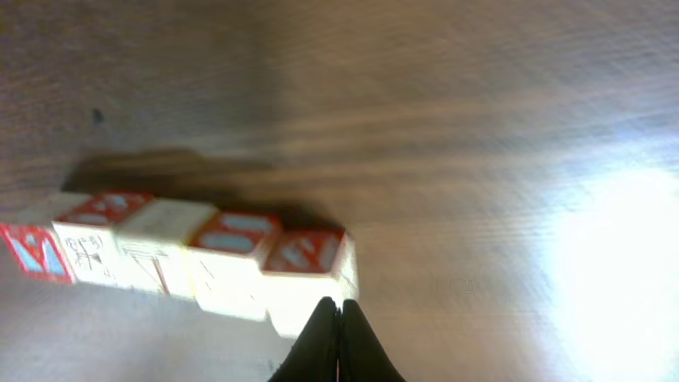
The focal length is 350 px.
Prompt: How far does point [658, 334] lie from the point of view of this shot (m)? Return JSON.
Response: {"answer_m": 0.136}

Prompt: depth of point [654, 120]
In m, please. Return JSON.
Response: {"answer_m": 0.104}

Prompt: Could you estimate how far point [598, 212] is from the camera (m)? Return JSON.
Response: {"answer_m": 0.119}

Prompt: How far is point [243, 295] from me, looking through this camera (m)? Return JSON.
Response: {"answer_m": 0.134}

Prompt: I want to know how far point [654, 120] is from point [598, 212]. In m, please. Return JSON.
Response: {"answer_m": 0.033}

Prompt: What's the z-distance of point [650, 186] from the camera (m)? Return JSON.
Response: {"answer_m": 0.112}

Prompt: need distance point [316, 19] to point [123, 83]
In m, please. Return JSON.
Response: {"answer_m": 0.084}

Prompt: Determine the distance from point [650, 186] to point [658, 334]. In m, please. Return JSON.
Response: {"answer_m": 0.068}

